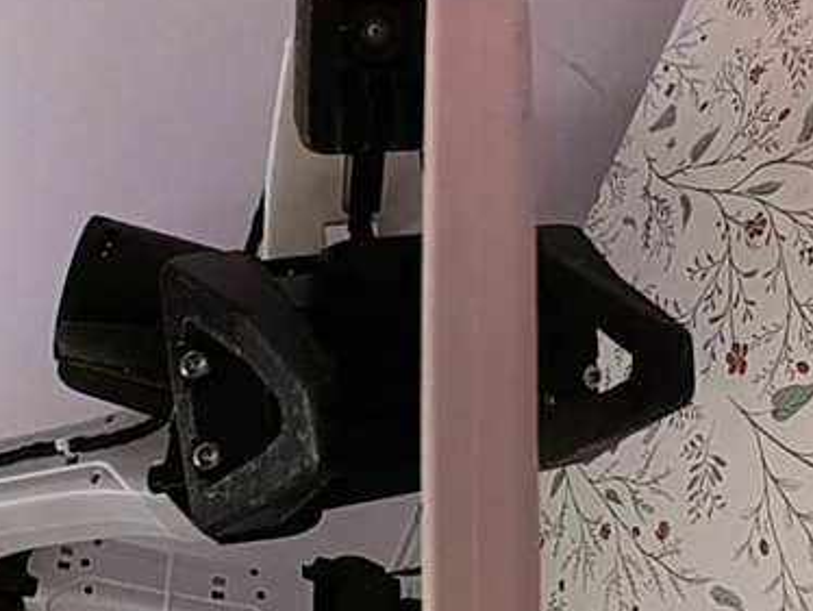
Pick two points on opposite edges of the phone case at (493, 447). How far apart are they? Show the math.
Actual span ≈ 1.1 cm
Endpoints: (422, 447), (535, 447)
Span in pixels = 535 − 422 = 113 px
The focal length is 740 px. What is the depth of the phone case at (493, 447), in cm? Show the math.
Distance = focal length × actual span ÷ span in pixels = 740 × 1.1 ÷ 113 = 7.2 cm
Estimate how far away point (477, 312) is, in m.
0.07
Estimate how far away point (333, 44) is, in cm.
17.0
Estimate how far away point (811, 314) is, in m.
0.33
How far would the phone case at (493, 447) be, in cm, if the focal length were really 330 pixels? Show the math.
Distance = focal length × actual span ÷ span in pixels = 330 × 1.1 ÷ 113 = 3.2 cm
